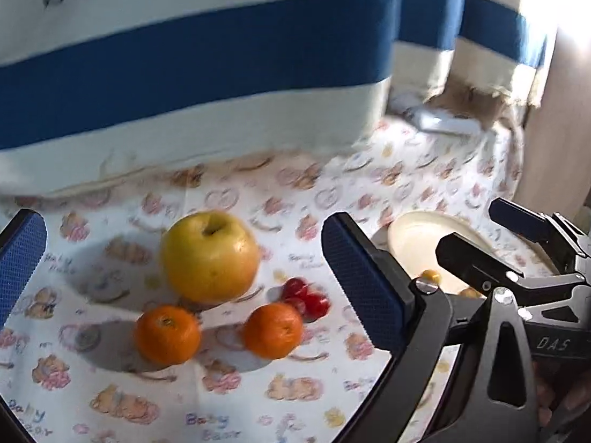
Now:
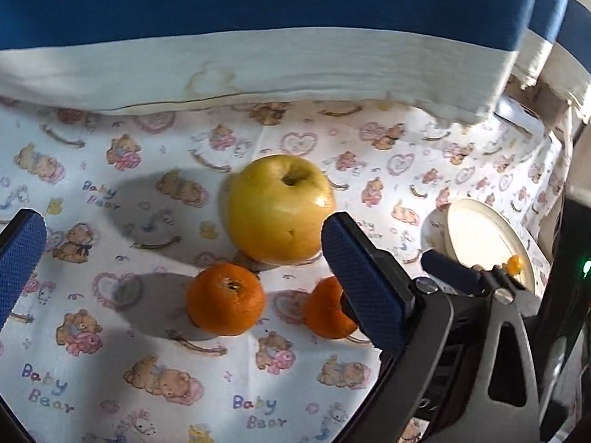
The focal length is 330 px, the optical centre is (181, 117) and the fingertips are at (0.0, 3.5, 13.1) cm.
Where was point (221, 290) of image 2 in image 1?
[158, 327]
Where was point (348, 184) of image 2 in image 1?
[281, 225]
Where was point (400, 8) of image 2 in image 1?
[265, 74]
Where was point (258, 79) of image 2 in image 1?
[155, 155]
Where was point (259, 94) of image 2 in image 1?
[158, 168]
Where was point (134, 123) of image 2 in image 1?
[78, 201]
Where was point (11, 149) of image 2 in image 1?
out of view
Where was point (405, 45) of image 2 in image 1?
[274, 103]
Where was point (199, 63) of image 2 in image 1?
[107, 150]
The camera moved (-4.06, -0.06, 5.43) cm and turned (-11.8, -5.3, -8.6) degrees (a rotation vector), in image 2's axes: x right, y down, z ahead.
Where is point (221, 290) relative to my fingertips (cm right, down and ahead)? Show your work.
Match in image 1: (158, 327)
Lens distortion: too large to triangulate
Depth by eye: about 17.9 cm
Right of the camera: about 2.4 cm
Down from the camera: about 10.5 cm
From the fingertips = (right, down, depth) - fingertips = (2.4, 10.5, 17.9) - (0.0, 3.5, 13.1) = (2.4, 7.0, 4.8) cm
Is that point where the fingertips would close? no
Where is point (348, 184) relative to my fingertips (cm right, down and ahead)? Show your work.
Match in image 1: (281, 225)
Lens distortion: too large to triangulate
Depth by eye: about 30.6 cm
Right of the camera: about 17.4 cm
Down from the camera: about 7.0 cm
From the fingertips = (right, down, depth) - fingertips = (17.4, 7.0, 30.6) - (0.0, 3.5, 13.1) = (17.4, 3.5, 17.5) cm
Is that point where the fingertips would close? no
